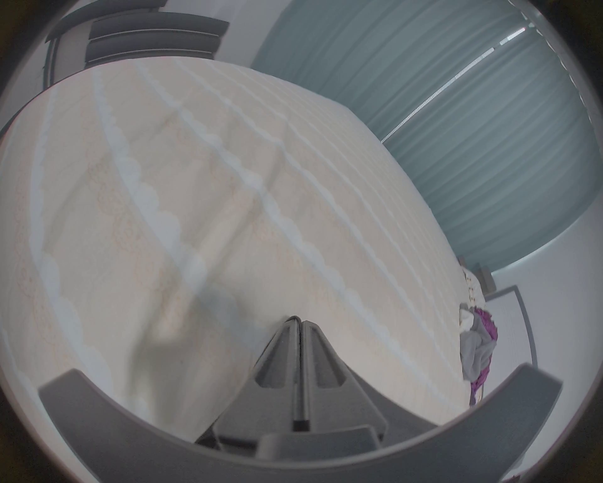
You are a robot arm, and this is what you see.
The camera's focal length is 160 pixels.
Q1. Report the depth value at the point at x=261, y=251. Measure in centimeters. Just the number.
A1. 11.2

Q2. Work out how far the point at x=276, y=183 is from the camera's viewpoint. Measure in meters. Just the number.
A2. 0.149

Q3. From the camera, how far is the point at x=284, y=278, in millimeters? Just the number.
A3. 114

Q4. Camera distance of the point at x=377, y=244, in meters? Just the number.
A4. 0.210

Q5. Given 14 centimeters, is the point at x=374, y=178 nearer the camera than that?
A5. No

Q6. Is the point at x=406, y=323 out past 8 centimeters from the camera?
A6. Yes

